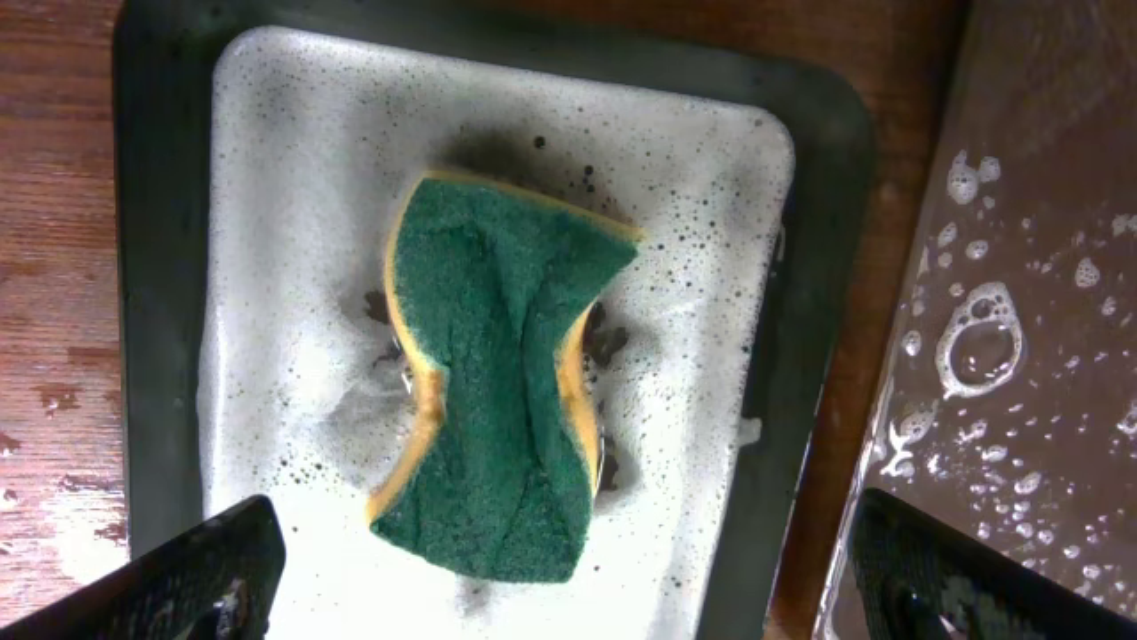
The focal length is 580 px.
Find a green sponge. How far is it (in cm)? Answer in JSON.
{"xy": [503, 383], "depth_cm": 16.0}
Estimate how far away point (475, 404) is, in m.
0.159
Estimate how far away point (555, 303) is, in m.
0.160
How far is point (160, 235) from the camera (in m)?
0.167
